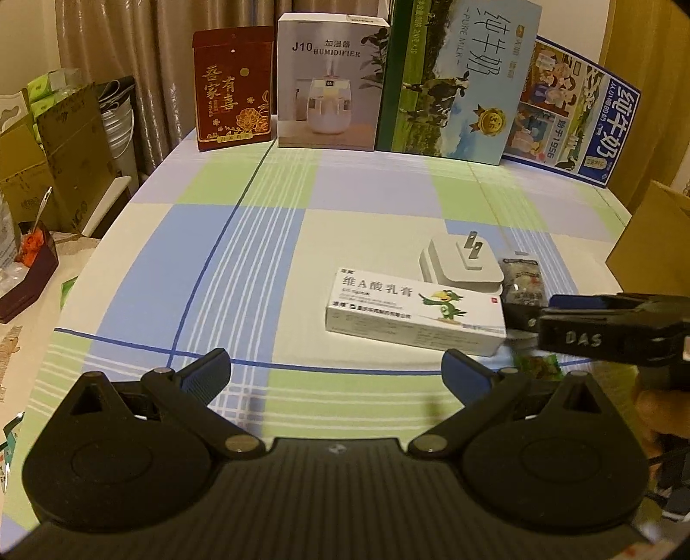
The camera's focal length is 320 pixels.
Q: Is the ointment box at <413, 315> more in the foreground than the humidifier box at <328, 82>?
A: yes
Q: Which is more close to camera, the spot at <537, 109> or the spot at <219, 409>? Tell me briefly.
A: Should be the spot at <219, 409>.
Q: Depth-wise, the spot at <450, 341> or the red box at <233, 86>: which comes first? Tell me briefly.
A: The spot at <450, 341> is the nearer one.
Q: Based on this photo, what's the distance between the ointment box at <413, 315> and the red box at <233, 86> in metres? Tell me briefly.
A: Just about 0.353 m.
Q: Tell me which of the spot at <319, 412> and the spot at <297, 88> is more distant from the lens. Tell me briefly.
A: the spot at <297, 88>
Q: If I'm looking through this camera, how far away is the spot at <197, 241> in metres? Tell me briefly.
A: I'd estimate 0.277 m.
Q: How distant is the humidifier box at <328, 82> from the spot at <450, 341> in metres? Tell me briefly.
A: Roughly 0.326 m in a straight line.
